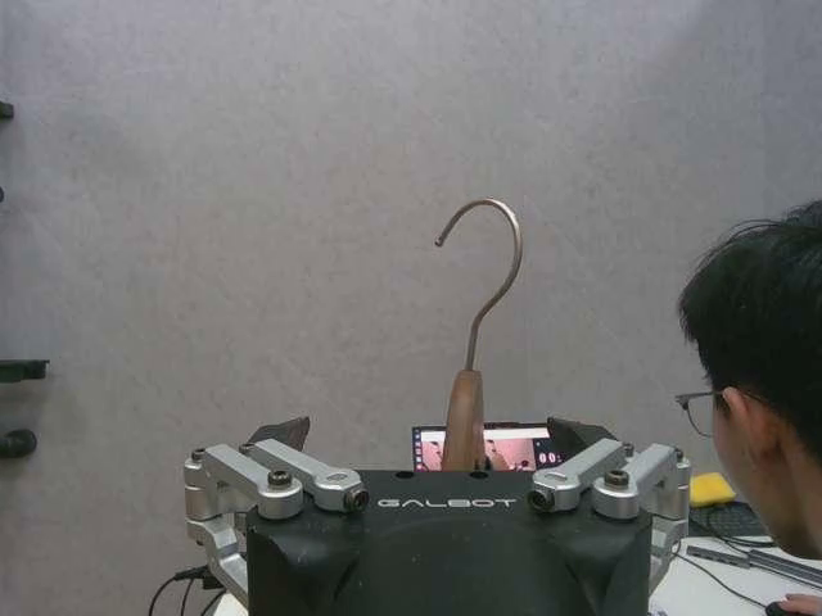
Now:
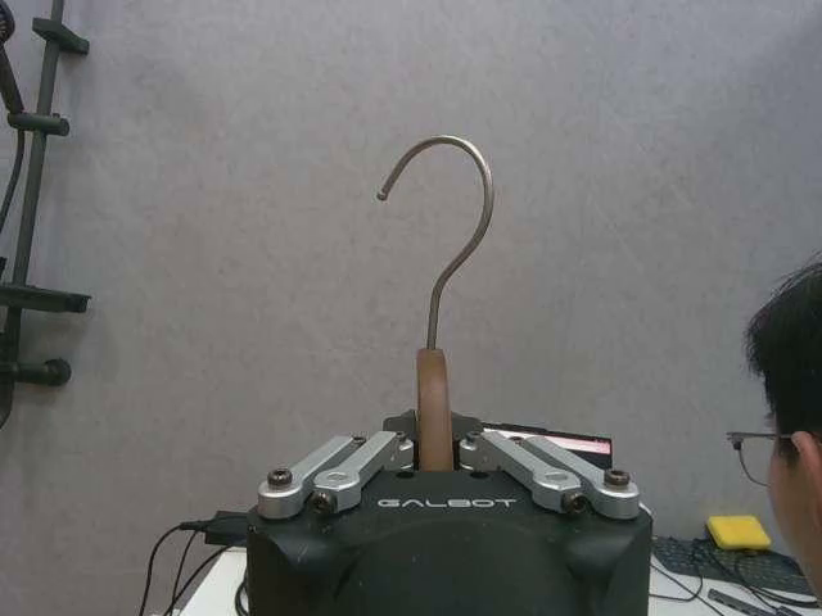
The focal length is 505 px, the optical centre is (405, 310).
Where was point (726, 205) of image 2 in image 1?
[649, 191]
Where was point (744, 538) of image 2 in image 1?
[713, 494]
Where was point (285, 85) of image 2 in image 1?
[221, 127]
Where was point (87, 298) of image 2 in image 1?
[45, 363]
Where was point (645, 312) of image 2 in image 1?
[592, 298]
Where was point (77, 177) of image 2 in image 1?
[18, 242]
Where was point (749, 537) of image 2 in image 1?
[717, 492]
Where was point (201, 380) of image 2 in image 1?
[174, 428]
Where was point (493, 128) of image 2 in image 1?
[428, 145]
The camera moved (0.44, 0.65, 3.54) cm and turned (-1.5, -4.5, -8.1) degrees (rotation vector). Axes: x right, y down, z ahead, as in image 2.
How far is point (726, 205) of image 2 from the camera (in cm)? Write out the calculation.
In image 1: (649, 191)
Lens distortion: small
Corrected for the turn = (649, 191) rotated by (1.5, 4.5, 8.1) degrees = (718, 212)
Shift in x = 718 - 726 = -8 px, too small to triangulate
Estimated depth ≈ 112.9 cm
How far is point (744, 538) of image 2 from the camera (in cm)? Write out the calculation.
In image 1: (713, 494)
Lens distortion: small
Corrected for the turn = (713, 494) rotated by (1.5, 4.5, 8.1) degrees = (736, 534)
Shift in x = 736 - 744 = -8 px, too small to triangulate
Estimated depth ≈ 107.8 cm
